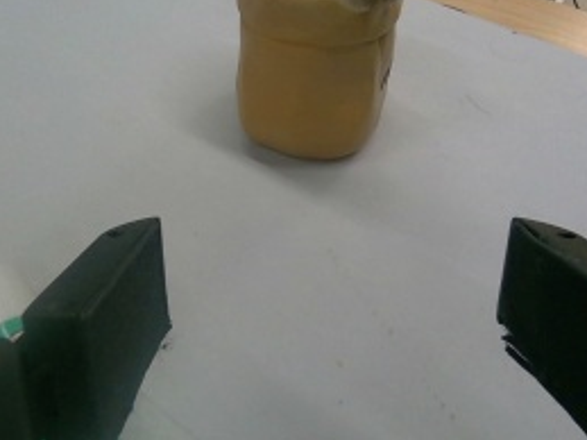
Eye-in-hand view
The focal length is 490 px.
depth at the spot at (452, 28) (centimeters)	31
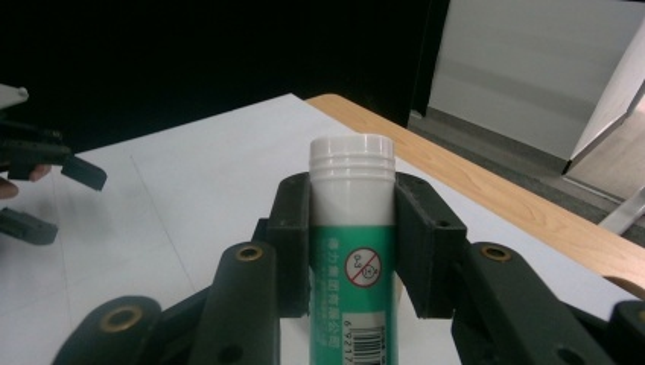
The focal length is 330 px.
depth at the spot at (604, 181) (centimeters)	144
